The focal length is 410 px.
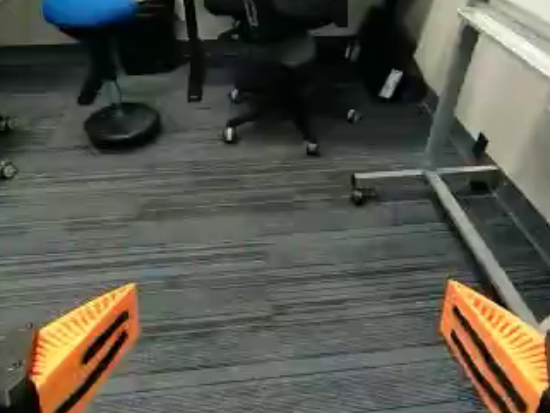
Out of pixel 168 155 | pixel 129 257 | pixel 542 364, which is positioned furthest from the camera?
pixel 168 155

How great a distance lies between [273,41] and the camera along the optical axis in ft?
5.31

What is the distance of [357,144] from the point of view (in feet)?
5.86

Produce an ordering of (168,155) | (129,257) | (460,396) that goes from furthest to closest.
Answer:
(168,155) → (129,257) → (460,396)

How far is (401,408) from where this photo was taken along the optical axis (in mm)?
946

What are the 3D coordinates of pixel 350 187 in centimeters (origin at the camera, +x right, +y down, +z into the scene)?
(28.9, -7.4, 155.6)

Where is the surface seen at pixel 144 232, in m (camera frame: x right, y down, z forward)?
(-0.437, 0.085, 1.373)

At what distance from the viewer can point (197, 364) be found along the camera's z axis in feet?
3.37

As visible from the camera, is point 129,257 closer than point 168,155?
Yes

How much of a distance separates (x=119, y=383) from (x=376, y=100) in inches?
68.02

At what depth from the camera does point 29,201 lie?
1.49m

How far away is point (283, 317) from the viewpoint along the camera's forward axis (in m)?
1.13

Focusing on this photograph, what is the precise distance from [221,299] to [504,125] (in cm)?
116.3

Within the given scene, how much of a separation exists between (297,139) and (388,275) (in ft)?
2.65

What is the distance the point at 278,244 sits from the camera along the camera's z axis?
1332mm

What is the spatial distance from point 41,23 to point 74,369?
2730 millimetres

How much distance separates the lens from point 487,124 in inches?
61.11

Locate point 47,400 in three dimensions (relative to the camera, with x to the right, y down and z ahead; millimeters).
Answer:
(-69, 59, 125)

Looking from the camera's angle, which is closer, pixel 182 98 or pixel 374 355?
pixel 374 355

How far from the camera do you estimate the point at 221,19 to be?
2.35m

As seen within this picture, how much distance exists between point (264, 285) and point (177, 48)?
5.651 feet

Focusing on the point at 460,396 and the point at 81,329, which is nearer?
the point at 81,329

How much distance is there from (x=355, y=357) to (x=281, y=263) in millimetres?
363
